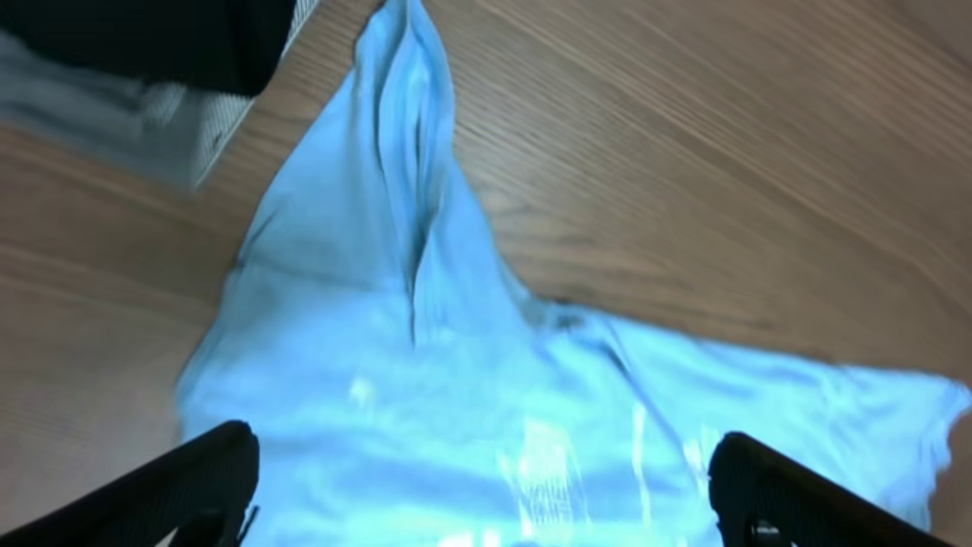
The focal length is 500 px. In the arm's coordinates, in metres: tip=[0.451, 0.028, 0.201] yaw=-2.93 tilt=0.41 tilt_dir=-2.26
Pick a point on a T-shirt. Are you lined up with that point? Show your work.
T-shirt: at (477, 415)
Spot straight below the gripper: (372, 263)
Error right in the picture ≈ 0.065 m
Error up in the picture ≈ -0.107 m
Picture right, in the arm's axes = (cos(yaw), sin(yaw)) = (cos(-2.93), sin(-2.93)) = (-0.978, -0.210)
Picture up, in the arm's axes = (-sin(yaw), cos(yaw)) = (0.210, -0.978)
Move = error right × picture right + error up × picture up = 0.065 × (-0.978, -0.210) + (-0.107) × (0.210, -0.978) = (-0.086, 0.091) m
Target = tip + move = (0.451, 0.028) + (-0.086, 0.091) = (0.365, 0.119) m
Distance to move = √((-0.086)² + 0.091²) = 0.125 m
Lined up (within 0.02 m)? 0.125 ≥ 0.02, so no
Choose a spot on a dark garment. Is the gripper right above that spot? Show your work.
Dark garment: at (204, 44)
Spot straight below the gripper: (372, 263)
Error right in the picture ≈ -0.065 m
Error up in the picture ≈ 0.097 m
Picture right, in the arm's axes = (cos(yaw), sin(yaw)) = (cos(-2.93), sin(-2.93)) = (-0.978, -0.210)
Picture up, in the arm's axes = (-sin(yaw), cos(yaw)) = (0.210, -0.978)
Move = error right × picture right + error up × picture up = -0.065 × (-0.978, -0.210) + 0.097 × (0.210, -0.978) = (0.084, -0.081) m
Target = tip + move = (0.451, 0.028) + (0.084, -0.081) = (0.535, -0.053) m
Distance to move = √(0.084² + (-0.081)²) = 0.117 m
Lined up (within 0.02 m)? 0.117 ≥ 0.02, so no
